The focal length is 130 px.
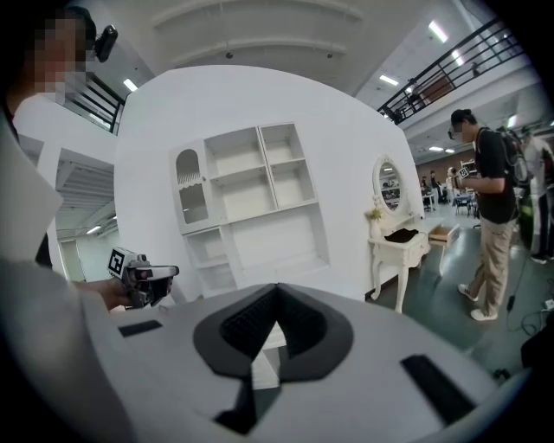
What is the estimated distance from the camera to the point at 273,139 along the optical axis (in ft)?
3.33

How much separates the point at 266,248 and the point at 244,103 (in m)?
1.39

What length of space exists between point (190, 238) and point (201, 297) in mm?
659

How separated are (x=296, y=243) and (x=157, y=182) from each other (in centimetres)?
143.1

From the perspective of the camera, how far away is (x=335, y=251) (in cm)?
115.9

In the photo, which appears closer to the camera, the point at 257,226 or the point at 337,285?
the point at 337,285

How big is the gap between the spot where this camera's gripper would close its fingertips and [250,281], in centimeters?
101.5

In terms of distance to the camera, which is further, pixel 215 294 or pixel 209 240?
pixel 209 240

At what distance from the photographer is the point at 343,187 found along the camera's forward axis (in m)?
1.14

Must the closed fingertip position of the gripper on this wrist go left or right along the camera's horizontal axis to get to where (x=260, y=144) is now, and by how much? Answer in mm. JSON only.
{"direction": "left", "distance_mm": 101}

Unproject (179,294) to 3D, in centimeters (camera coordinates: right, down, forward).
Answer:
(-97.3, 75.5, 104.1)

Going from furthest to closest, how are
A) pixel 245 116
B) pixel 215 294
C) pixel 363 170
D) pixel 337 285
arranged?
1. pixel 363 170
2. pixel 245 116
3. pixel 215 294
4. pixel 337 285

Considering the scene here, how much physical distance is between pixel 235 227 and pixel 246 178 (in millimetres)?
416

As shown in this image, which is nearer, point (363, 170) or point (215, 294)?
point (215, 294)

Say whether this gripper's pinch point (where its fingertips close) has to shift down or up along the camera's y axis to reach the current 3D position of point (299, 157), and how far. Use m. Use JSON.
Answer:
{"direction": "up", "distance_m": 0.528}

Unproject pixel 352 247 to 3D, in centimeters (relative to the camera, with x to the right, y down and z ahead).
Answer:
(76.7, 26.8, 118.2)

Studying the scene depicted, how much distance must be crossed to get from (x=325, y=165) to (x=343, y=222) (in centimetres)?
55.9

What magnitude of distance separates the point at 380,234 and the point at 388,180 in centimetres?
68.2

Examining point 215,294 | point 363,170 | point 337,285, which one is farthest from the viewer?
point 363,170

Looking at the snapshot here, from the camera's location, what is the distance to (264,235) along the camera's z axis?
1095 mm

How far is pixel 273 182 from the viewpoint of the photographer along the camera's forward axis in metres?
0.84

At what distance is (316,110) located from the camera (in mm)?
1077

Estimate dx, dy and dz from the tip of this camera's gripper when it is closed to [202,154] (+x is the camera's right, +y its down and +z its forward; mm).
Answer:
(-494, -506, 672)

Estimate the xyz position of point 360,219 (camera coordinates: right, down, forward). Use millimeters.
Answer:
(849, -8, 1179)

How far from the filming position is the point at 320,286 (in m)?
0.73

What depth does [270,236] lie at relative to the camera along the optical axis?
1100 mm

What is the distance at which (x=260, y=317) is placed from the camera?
7.7cm
